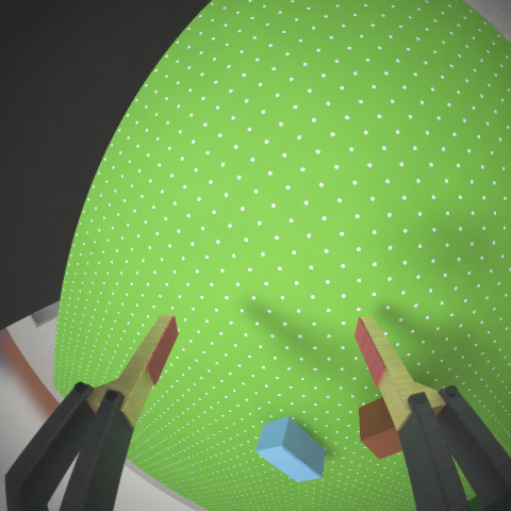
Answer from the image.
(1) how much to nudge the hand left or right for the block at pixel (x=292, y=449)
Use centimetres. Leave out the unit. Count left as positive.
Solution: -2.0
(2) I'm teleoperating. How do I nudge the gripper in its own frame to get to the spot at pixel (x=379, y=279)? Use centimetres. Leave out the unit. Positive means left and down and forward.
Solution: [-7.1, -0.9, +3.4]
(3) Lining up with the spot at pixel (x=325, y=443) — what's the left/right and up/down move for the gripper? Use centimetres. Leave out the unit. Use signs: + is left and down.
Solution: [-5.6, +16.4]
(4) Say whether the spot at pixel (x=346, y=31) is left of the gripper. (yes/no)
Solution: No
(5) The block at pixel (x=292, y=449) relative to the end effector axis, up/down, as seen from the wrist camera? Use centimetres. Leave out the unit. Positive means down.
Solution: +13.1
